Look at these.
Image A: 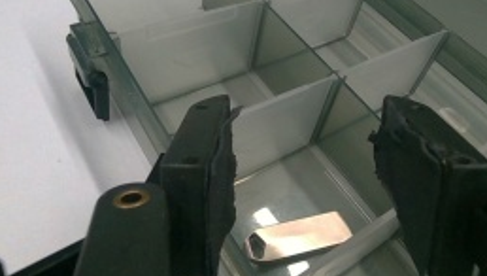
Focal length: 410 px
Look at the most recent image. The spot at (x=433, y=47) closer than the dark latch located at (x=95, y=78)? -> No
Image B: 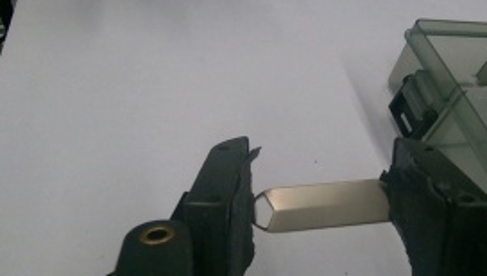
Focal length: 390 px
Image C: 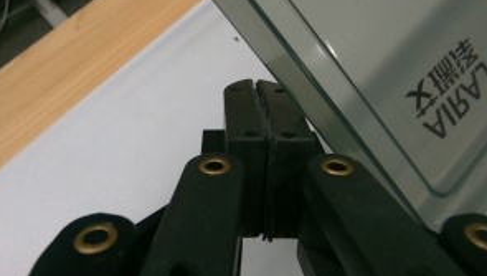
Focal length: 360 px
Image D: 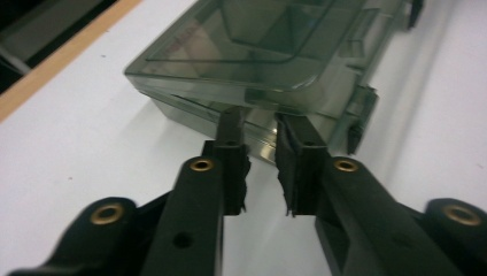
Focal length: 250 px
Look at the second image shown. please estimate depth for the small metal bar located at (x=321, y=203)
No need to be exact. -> 9 centimetres, roughly.
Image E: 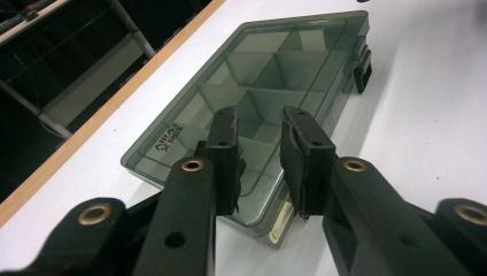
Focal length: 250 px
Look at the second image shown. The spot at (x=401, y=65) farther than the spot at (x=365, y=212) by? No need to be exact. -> 11 centimetres more distance.
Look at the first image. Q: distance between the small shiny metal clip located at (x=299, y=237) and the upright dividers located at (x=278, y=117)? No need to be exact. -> They're about 4 centimetres apart.
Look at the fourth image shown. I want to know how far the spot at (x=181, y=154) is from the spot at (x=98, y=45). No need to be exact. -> I'd say 20 centimetres.
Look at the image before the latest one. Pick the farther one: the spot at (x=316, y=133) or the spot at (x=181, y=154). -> The spot at (x=181, y=154) is the farther one.
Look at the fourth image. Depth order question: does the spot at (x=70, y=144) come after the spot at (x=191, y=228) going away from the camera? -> Yes
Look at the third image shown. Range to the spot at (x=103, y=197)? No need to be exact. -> 15 centimetres from the camera.
